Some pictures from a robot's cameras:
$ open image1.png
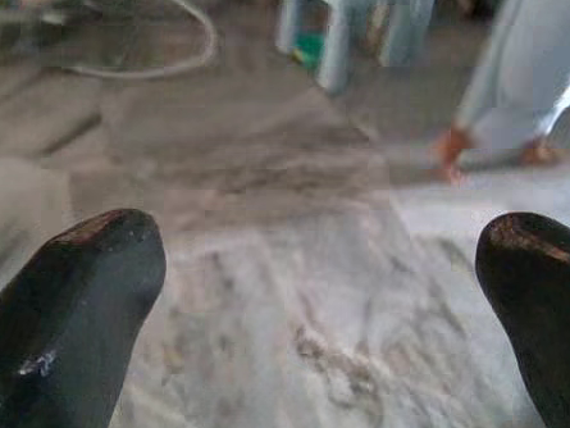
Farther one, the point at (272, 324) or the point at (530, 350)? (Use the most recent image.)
the point at (272, 324)

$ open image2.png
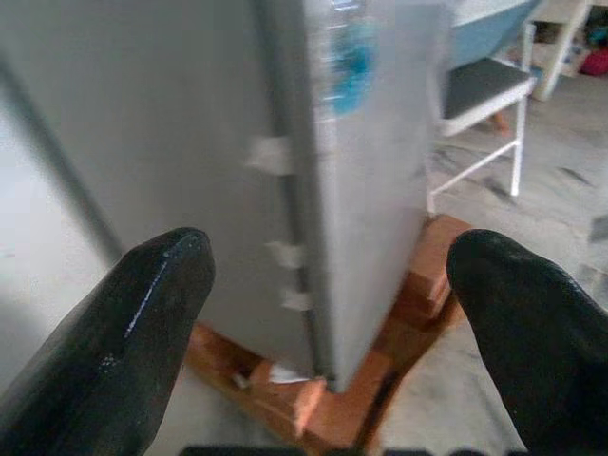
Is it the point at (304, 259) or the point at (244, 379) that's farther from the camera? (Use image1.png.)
the point at (304, 259)

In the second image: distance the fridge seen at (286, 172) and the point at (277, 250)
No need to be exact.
107 mm

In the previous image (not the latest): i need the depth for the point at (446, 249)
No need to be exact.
1097 mm

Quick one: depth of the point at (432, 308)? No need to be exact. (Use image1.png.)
991 mm

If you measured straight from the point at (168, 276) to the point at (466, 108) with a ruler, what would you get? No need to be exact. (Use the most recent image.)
936 mm

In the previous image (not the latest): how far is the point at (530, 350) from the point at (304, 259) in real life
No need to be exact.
978 mm

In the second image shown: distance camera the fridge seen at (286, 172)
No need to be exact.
316 mm

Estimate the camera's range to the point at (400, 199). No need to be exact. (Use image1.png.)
1197 mm

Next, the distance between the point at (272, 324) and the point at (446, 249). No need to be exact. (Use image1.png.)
412 mm

